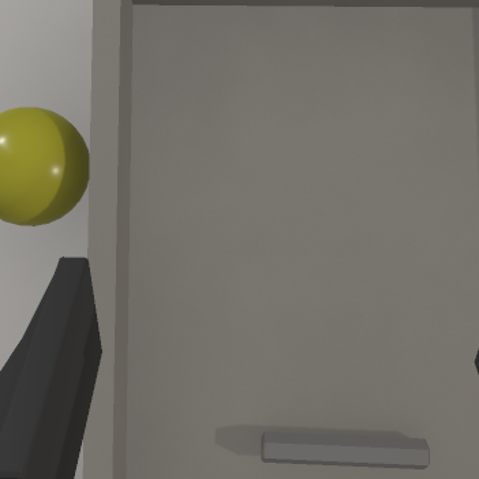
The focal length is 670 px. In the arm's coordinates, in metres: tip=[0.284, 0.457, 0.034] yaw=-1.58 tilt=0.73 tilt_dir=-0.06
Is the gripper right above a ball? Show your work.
Ball: pixel (27, 165)
Spot straight below the gripper: (255, 292)
Offset right in the image: about -0.062 m
Offset up in the image: about 0.033 m
Image right, in the arm's axes = (cos(yaw), sin(yaw)) = (cos(-1.58), sin(-1.58)) = (-0.009, -1.000)
Image up, in the arm's axes = (-sin(yaw), cos(yaw)) = (1.000, -0.009)
Move = offset right * image right + offset up * image up = -0.062 * (-0.009, -1.000) + 0.033 * (1.000, -0.009) = (0.034, 0.062) m
Target = tip + move = (0.284, 0.457) + (0.034, 0.062) = (0.318, 0.519) m
Length of the move = sqrt(0.034^2 + 0.062^2) = 0.071 m
Lined up (within 0.02 m)? 0.071 >= 0.02, so no
